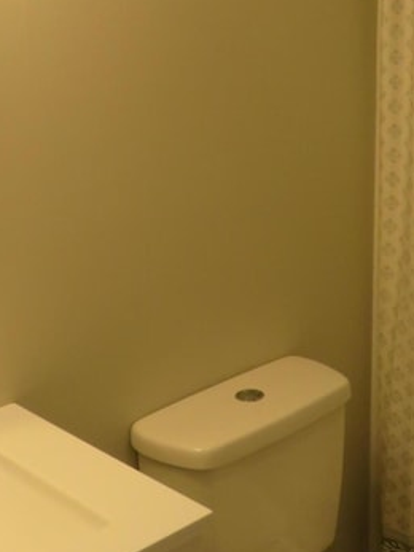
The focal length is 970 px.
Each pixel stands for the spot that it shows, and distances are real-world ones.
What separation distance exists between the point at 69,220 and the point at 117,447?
44 cm

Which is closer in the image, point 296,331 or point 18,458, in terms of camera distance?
point 18,458

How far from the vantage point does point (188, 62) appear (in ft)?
5.82

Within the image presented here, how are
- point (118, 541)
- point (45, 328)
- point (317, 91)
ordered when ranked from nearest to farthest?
point (118, 541) → point (45, 328) → point (317, 91)

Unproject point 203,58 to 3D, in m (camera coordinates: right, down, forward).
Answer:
(-0.01, -0.41, 1.80)

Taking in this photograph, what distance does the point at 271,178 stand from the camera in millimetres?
1986

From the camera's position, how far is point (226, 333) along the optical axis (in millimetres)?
1976

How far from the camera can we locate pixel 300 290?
2114 mm

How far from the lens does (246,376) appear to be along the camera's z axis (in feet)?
6.58

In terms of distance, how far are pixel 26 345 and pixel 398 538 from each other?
3.83 ft

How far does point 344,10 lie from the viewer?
2.06 metres

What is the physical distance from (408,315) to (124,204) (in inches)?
31.9

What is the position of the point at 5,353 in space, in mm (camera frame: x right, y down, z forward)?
(-323, 122, 1626)

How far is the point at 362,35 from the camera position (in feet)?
6.94

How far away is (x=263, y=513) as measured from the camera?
6.11ft

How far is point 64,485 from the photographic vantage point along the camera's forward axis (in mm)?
1411

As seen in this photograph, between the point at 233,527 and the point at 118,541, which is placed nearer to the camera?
the point at 118,541

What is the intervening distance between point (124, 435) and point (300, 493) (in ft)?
1.20

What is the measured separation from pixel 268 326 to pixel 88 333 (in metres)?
0.47

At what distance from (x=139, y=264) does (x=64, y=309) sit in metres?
0.17

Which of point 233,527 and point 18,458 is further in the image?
point 233,527

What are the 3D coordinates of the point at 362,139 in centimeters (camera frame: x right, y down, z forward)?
(35, -31, 218)

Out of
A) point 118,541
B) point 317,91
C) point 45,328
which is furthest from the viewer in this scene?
point 317,91
